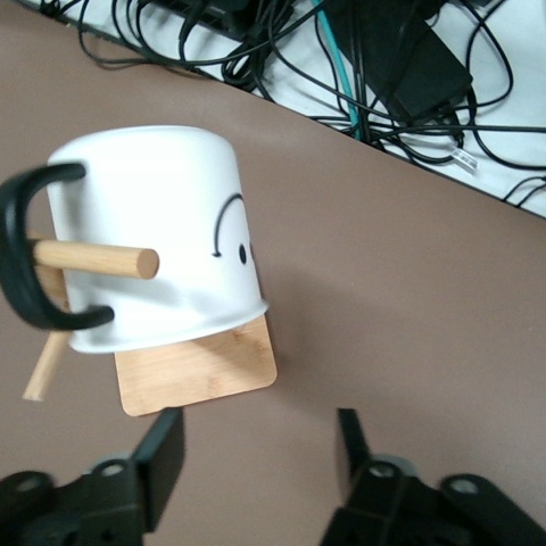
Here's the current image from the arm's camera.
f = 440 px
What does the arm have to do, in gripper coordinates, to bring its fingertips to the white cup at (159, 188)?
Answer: 4 cm to the left, 10 cm up, 2 cm forward.
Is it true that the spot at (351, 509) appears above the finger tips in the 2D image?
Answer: No.
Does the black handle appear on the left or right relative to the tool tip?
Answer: Left.
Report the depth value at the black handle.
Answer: Approximately 15 cm.
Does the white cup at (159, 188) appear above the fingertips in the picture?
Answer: Yes.
